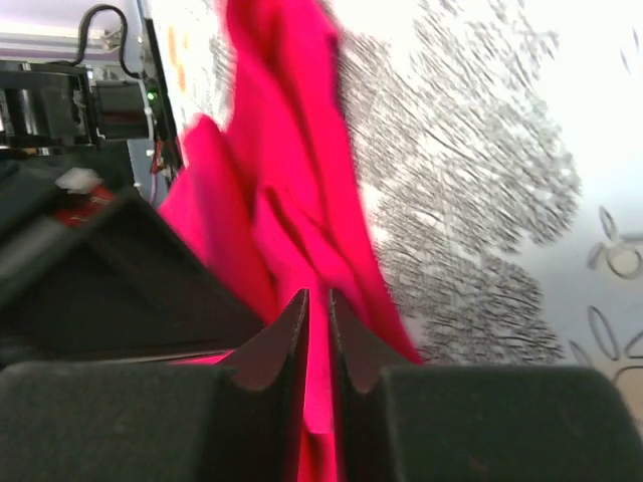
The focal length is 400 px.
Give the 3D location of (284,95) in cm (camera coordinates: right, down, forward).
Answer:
(-1.4, -5.7, 15.0)

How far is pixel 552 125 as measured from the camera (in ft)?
0.250

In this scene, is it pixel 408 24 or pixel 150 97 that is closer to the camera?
pixel 408 24

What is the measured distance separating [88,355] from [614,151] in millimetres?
149

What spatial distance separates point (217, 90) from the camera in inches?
10.16

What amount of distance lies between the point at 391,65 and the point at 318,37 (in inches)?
1.36

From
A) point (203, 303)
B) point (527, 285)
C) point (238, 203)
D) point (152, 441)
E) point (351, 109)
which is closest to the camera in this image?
point (152, 441)

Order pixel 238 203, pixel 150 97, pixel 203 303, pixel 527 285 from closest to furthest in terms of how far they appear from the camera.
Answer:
1. pixel 527 285
2. pixel 203 303
3. pixel 238 203
4. pixel 150 97

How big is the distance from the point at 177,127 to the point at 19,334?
0.313m

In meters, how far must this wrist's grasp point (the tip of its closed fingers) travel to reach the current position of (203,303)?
0.046

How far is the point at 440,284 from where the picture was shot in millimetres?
109

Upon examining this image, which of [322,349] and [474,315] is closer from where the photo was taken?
[474,315]

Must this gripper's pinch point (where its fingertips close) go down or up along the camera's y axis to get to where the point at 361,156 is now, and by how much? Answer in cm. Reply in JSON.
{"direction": "up", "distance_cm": 4.9}

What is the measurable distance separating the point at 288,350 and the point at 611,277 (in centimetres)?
6.5

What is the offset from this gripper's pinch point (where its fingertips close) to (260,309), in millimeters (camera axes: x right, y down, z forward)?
(-24, 8, 18)

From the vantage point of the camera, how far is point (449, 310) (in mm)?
108

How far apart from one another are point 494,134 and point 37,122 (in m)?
0.411

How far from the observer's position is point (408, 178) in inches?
4.49

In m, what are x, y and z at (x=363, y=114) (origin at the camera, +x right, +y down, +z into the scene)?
(0.013, -0.042, 0.128)

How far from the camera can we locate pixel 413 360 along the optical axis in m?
0.081

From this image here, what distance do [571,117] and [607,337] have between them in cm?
4.2

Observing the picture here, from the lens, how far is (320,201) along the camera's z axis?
14.2 cm

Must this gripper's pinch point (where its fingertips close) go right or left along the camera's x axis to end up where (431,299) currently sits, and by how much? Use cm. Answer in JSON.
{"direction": "right", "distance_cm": 3.3}

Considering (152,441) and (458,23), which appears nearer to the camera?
(152,441)

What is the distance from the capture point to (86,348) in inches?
5.05

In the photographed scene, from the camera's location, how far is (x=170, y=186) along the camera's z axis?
452 mm

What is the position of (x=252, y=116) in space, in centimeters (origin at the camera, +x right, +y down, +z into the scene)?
(-3.0, -5.5, 16.8)
